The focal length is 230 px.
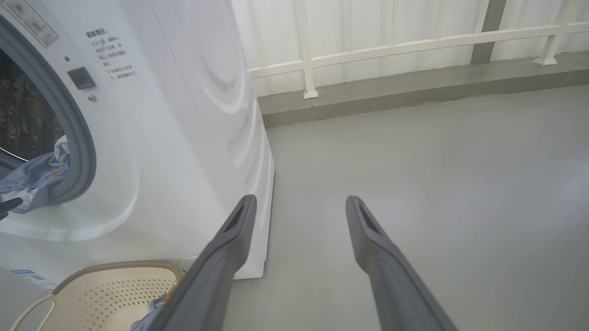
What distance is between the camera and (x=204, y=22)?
356mm

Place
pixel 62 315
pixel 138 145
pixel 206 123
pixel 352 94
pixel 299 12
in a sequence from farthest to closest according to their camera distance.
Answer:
pixel 352 94, pixel 299 12, pixel 62 315, pixel 206 123, pixel 138 145

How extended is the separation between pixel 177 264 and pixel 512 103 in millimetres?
1346

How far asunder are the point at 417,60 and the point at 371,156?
0.68 metres

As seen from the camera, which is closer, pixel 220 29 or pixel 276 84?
pixel 220 29

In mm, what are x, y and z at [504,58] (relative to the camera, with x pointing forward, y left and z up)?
(1105, -1086, 649)

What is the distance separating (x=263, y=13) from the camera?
933 millimetres

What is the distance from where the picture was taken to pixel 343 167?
2.655ft

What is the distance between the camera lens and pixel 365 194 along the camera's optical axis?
697 mm

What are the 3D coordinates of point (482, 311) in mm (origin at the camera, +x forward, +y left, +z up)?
(417, -362, -240)

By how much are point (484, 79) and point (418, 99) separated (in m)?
0.30

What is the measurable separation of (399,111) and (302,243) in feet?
2.60

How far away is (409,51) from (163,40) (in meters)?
1.12

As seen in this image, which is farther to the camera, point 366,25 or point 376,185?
point 366,25

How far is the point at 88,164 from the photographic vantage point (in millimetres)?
327

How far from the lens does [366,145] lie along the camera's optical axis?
885 mm

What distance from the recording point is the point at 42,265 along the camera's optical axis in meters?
0.47

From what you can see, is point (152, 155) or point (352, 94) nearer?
point (152, 155)

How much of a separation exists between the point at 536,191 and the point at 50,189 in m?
1.08

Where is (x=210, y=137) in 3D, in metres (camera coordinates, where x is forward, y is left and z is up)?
(0.348, 0.126, 0.073)

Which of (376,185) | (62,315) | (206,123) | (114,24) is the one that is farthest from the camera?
(376,185)

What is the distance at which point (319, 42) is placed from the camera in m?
1.02

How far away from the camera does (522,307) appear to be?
0.40m
